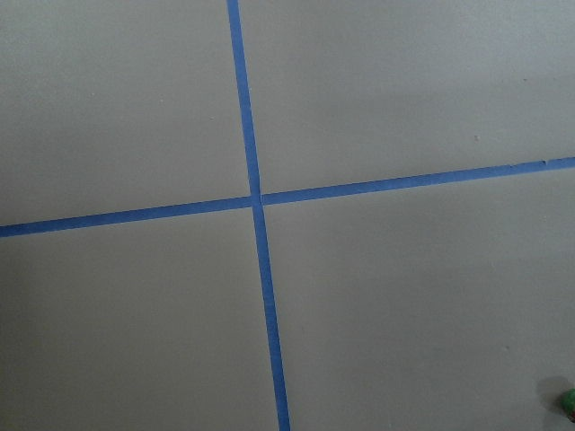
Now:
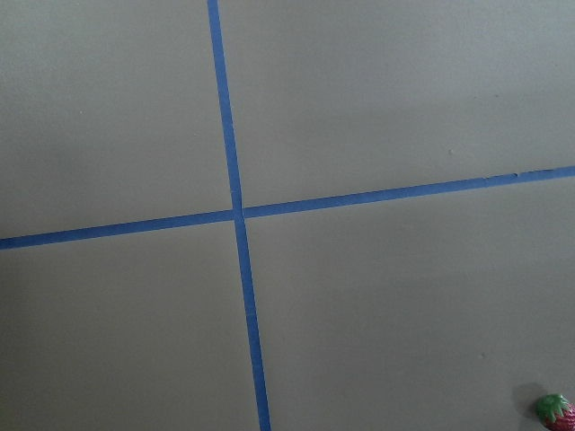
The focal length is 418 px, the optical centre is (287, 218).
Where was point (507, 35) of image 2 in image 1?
[536, 16]
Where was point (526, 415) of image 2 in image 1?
[551, 409]
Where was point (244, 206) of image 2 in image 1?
[263, 192]
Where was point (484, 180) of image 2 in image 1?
[511, 167]
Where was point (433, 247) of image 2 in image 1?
[457, 236]
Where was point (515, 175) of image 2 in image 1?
[543, 162]
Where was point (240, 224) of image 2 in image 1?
[258, 210]
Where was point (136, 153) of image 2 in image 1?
[150, 137]
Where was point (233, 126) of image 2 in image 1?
[251, 109]
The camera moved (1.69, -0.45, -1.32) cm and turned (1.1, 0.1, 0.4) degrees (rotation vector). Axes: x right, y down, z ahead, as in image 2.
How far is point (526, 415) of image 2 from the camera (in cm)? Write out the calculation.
In image 1: (551, 409)
Lens distortion: small
Corrected for the turn = (551, 409) rotated by (-1.1, -0.1, -0.4) degrees = (554, 417)
Parallax in x = 554 - 526 = 28 px
Pixels from centre = 554 - 287 = 267 px
Depth = (focal length · move right - pixels from centre · move ahead) / parallax = (418 · 1.69 - 267 · (-1.32)) / 28 = (706.42 - (-352.44)) / 28 = 1058.86 / 28 = 37.8 cm
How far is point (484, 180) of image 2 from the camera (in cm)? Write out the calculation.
In image 1: (511, 167)
Lens distortion: small
Corrected for the turn = (511, 167) rotated by (-1.1, -0.1, -0.4) degrees = (509, 174)
Parallax in x = 509 - 484 = 25 px
Pixels from centre = 509 - 287 = 222 px
Depth = (focal length · move right - pixels from centre · move ahead) / parallax = (418 · 1.69 - 222 · (-1.32)) / 25 = (706.42 - (-293.04)) / 25 = 999.46 / 25 = 40.0 cm
